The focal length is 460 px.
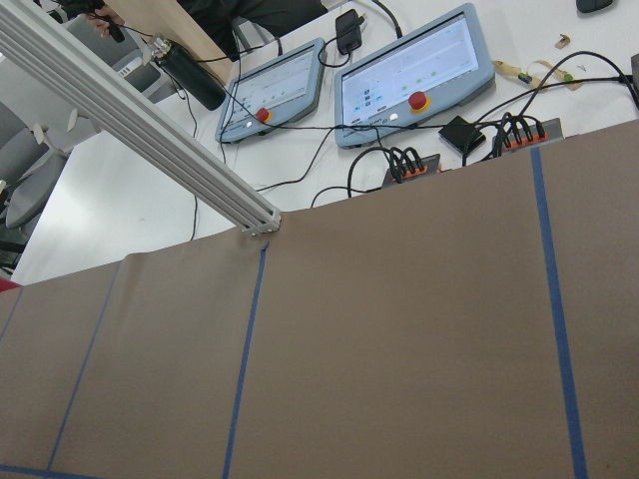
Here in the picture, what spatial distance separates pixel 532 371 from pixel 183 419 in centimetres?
46.6

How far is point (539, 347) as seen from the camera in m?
0.441

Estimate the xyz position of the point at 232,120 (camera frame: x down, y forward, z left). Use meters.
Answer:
(-0.288, 1.127, 0.216)

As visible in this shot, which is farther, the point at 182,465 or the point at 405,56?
the point at 405,56

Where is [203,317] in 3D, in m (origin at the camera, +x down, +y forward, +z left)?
(0.126, 0.727, 0.185)

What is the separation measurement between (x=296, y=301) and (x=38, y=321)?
71.6 cm

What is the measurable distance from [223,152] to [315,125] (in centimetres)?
27.7

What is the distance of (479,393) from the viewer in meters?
0.451

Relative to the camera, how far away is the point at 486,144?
27.78 inches

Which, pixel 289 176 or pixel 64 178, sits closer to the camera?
pixel 289 176

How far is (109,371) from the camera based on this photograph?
0.796 metres

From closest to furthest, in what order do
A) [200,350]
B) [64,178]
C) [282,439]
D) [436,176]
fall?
[282,439]
[436,176]
[200,350]
[64,178]

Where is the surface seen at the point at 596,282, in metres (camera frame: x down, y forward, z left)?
(0.043, 0.439, -0.263)

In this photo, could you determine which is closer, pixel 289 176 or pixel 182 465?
pixel 182 465

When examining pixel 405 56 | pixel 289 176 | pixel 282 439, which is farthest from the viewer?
pixel 289 176

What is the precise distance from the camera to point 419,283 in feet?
1.782

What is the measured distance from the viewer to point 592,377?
40.5 cm

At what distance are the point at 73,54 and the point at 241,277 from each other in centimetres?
37.7

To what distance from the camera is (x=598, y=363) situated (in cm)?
40.8

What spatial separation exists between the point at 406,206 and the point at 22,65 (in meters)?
0.464

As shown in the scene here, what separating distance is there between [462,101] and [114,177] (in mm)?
1096

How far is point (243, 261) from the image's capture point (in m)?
0.736

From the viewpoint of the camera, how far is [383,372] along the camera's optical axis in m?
0.516
